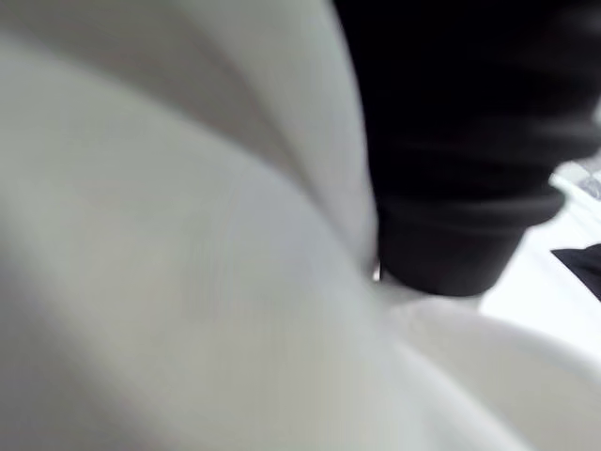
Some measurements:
Report the depth value at the surface at (164,369). Give it in inches.
Around 2.3 in.
Distance of the surface at (323,128) from the lens in inches?
Around 2.4 in.
closer to camera: the surface at (230,306) or the surface at (580,281)?
The surface at (230,306).
The surface at (445,278) — depth in inches?
Around 2.7 in.
